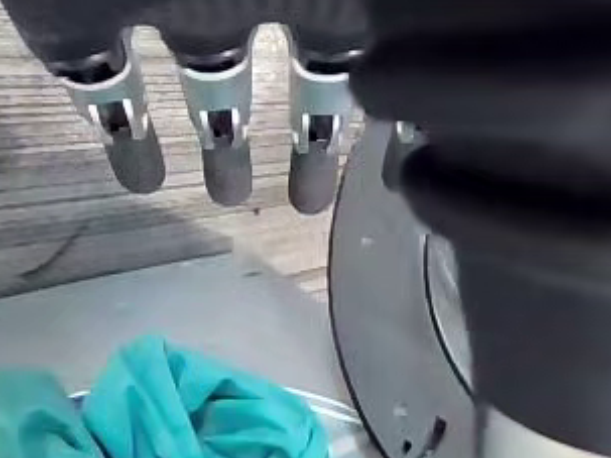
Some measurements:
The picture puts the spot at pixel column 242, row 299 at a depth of 0.55 meters.
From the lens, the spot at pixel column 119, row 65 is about 0.12 meters away.
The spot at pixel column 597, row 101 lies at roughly 0.05 meters from the camera.
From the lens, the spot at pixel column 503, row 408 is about 0.07 meters away.
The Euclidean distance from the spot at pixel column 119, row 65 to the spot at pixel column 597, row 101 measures 0.10 meters.
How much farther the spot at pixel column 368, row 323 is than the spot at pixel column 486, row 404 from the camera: 0.34 meters.
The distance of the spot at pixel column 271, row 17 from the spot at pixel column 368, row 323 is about 0.34 meters.
